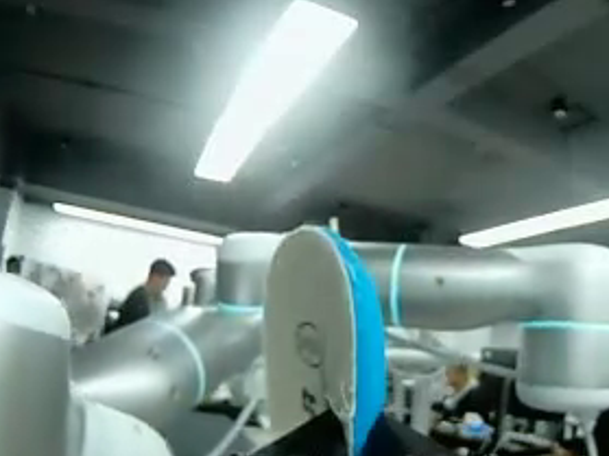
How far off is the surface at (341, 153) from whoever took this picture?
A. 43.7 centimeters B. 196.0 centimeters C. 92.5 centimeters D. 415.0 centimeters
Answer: D
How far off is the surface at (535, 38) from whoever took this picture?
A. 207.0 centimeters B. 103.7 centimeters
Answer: A
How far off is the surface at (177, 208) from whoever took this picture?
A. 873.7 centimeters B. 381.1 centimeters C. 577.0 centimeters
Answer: C
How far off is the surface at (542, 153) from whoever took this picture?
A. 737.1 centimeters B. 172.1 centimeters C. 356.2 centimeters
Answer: C
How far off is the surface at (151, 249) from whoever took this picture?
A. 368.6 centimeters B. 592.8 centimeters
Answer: B
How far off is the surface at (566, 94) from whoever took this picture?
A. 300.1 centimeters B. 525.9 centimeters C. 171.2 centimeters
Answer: A
